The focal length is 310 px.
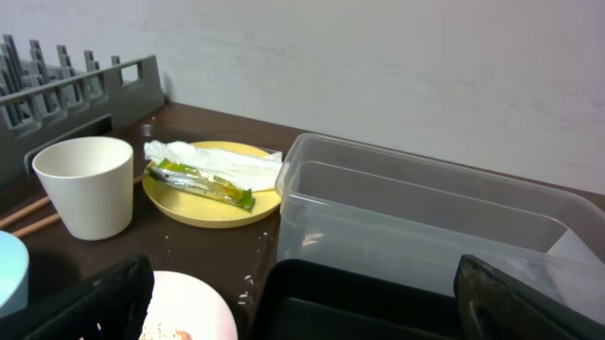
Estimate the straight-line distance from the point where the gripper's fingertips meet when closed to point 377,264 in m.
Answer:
0.189

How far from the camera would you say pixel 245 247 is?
1.064 feet

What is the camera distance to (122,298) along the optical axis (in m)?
0.080

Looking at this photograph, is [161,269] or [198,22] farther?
[198,22]

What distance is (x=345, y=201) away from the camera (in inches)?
15.10

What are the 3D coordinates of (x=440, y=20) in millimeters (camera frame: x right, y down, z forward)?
(227, -240, 493)

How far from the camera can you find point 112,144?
12.27 inches

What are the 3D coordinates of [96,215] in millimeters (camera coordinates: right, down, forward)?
(-189, 44, 283)

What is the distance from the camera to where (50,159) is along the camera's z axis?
28.0 cm

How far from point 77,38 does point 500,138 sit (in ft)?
2.804

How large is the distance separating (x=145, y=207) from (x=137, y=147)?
0.495 ft

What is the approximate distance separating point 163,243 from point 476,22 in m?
0.551

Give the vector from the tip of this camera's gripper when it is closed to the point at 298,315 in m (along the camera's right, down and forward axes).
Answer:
(-0.001, 0.094, 0.172)

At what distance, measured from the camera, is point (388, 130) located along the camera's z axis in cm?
59.9

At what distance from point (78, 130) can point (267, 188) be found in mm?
276

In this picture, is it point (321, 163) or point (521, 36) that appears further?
point (521, 36)

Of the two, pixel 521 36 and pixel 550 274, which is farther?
pixel 521 36

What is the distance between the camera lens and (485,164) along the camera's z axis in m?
0.593

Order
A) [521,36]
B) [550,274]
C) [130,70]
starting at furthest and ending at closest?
[130,70] → [521,36] → [550,274]

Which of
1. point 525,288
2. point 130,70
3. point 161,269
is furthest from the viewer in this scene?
point 130,70

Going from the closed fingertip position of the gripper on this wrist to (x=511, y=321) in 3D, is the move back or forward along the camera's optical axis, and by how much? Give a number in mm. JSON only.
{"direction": "back", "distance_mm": 25}

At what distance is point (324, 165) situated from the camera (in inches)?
14.27

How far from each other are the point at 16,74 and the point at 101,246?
518 mm

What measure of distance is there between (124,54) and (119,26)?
5.1cm

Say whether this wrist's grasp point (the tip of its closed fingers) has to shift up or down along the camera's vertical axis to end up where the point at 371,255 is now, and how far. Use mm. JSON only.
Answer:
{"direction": "down", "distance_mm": 39}

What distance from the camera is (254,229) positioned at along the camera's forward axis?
0.350 m

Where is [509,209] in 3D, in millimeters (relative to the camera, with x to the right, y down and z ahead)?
(241, 47, 351)
